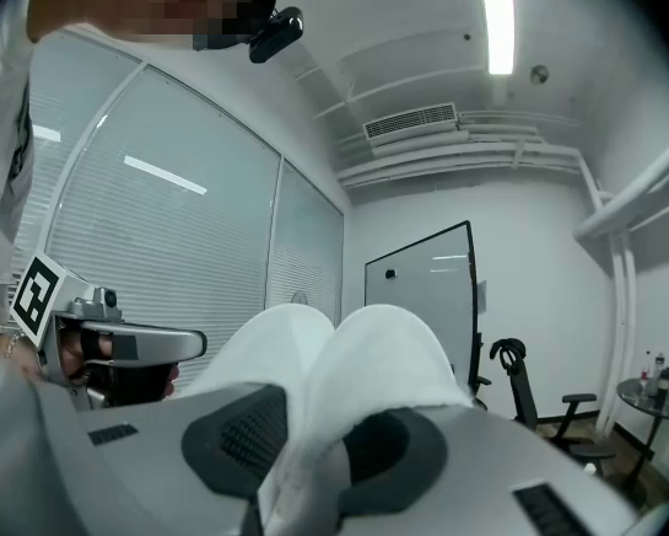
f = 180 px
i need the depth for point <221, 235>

Maybe 0.84 m.

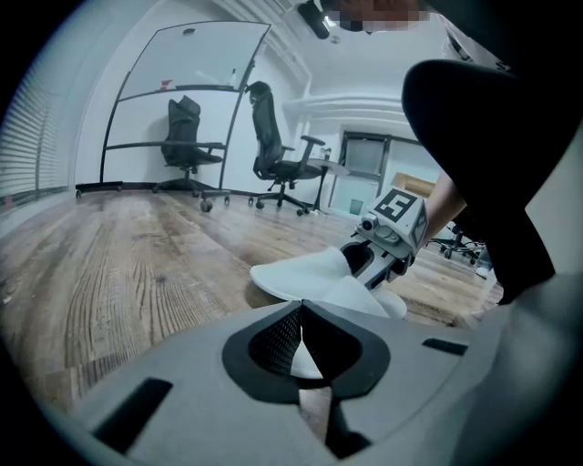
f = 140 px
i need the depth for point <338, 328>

Maybe 0.07 m.

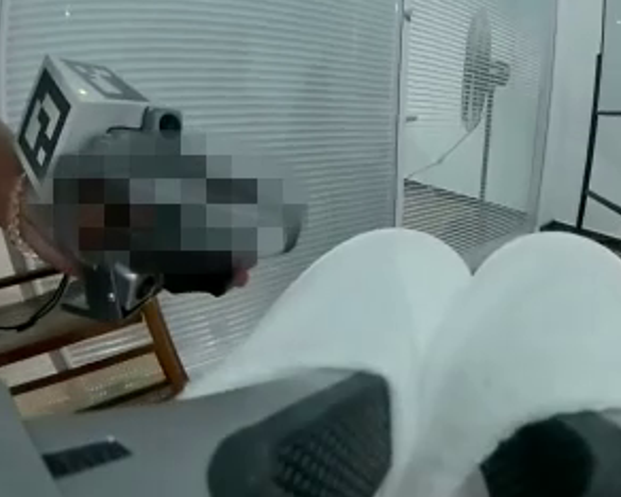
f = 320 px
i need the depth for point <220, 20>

Maybe 0.70 m.

